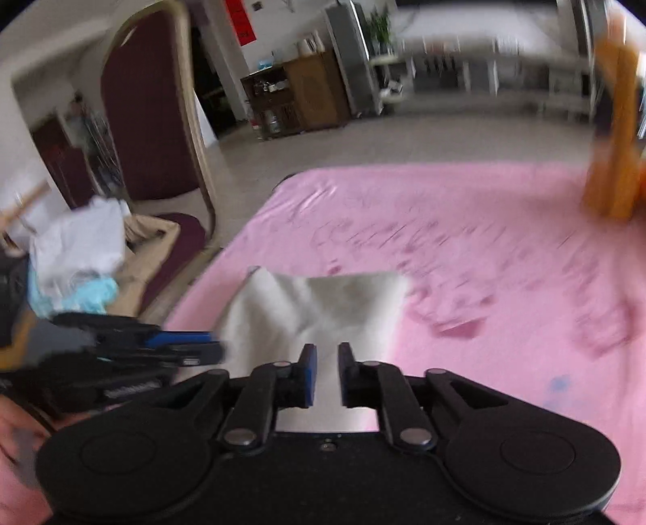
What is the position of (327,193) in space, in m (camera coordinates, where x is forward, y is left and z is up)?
(0.502, 0.003, 0.145)

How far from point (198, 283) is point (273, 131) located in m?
2.306

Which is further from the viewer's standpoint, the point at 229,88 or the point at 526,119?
the point at 229,88

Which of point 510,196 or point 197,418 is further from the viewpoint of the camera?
point 510,196

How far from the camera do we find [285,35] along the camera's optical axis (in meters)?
1.889

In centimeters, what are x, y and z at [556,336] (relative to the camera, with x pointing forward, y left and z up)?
(20.8, -20.3, -5.1)

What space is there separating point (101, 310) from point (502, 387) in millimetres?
487

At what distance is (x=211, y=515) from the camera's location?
0.034 meters

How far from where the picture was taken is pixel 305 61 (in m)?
1.756

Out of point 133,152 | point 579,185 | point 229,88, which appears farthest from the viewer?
point 229,88

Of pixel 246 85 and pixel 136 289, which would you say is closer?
pixel 136 289

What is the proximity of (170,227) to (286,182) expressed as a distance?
0.252 metres

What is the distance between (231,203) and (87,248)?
1.367 meters

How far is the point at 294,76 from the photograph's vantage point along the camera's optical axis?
187.8 cm

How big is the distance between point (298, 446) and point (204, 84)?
4.077 metres

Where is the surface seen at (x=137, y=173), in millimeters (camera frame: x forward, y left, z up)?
(558, 443, 242)

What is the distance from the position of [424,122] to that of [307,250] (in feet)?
6.073

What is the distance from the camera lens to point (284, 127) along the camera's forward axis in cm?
225.9

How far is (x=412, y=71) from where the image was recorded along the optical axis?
1745 mm

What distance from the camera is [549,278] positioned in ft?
0.830

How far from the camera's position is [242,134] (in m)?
3.017

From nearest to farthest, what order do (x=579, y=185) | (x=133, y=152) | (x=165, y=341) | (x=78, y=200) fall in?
(x=165, y=341) < (x=579, y=185) < (x=133, y=152) < (x=78, y=200)

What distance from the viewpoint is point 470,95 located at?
166.0 centimetres
